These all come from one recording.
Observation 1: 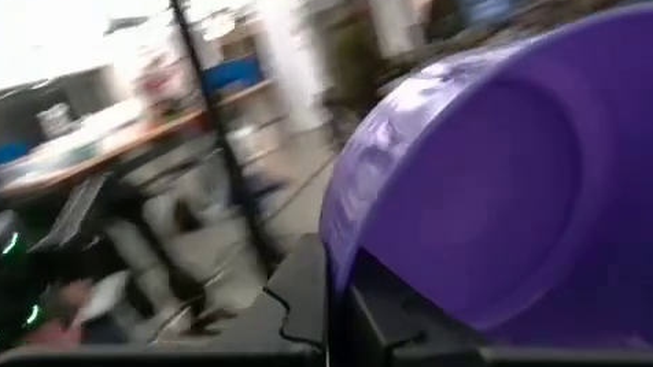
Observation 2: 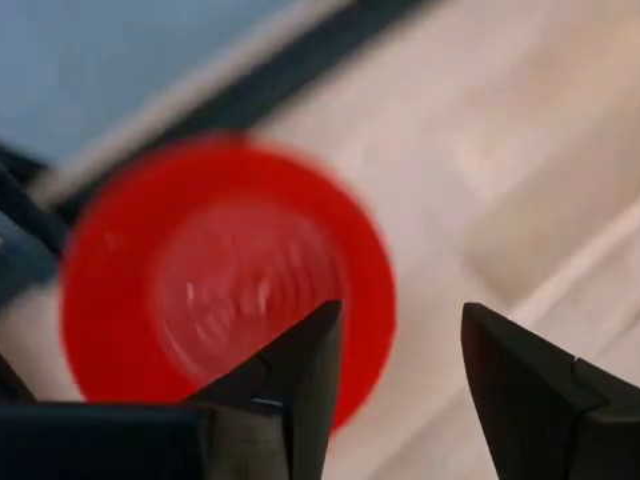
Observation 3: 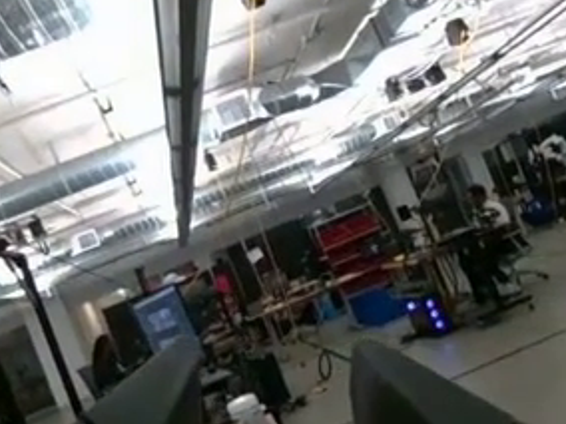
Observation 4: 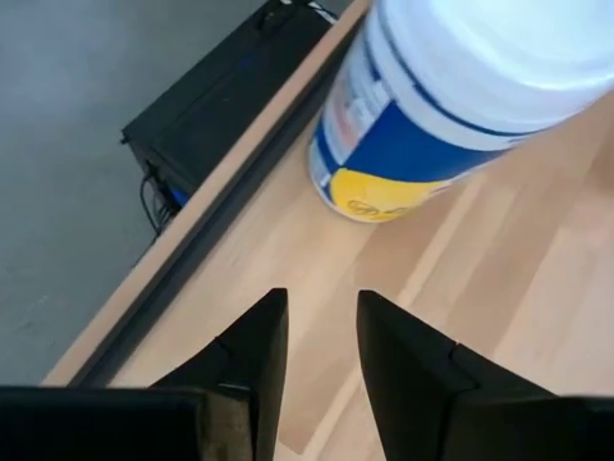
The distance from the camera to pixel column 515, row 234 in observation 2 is 20.5 centimeters.
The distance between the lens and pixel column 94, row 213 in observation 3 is 547.8 centimeters.
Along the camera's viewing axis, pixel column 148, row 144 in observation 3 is 531.8 centimeters out.
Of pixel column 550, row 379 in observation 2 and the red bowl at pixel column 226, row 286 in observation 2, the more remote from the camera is the red bowl at pixel column 226, row 286 in observation 2.
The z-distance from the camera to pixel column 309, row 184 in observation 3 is 589.8 centimeters.
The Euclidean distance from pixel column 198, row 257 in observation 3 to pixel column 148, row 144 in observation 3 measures 109.1 centimeters.
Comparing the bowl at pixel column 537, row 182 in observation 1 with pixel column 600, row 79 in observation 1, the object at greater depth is the bowl at pixel column 537, row 182 in observation 1.
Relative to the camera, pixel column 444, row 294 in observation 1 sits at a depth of 15.3 centimeters.
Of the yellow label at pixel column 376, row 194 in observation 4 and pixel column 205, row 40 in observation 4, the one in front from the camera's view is the yellow label at pixel column 376, row 194 in observation 4.
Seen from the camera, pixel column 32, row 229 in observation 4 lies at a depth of 107.3 centimeters.
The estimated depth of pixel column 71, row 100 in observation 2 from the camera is 20.8 centimeters.
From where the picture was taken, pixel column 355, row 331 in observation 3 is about 603.7 centimeters away.
